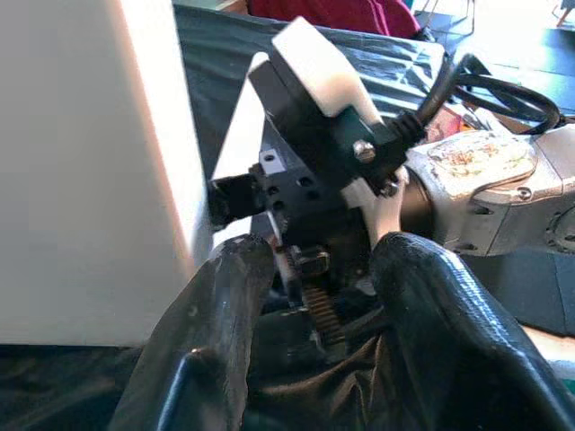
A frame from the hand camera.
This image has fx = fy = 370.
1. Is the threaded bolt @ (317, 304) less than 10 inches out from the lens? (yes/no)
Yes
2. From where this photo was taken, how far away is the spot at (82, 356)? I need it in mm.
The distance from the camera to the spot at (82, 356) is 192 millimetres.
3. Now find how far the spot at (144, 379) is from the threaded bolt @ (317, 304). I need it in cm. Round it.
The distance separating the threaded bolt @ (317, 304) and the spot at (144, 379) is roughly 9 centimetres.
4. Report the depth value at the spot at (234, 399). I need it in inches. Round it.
The estimated depth of the spot at (234, 399) from the camera is 3 inches.
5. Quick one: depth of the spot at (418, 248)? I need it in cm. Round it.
The spot at (418, 248) has a depth from the camera of 8 centimetres.
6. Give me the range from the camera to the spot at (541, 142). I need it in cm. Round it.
The camera is separated from the spot at (541, 142) by 17 centimetres.
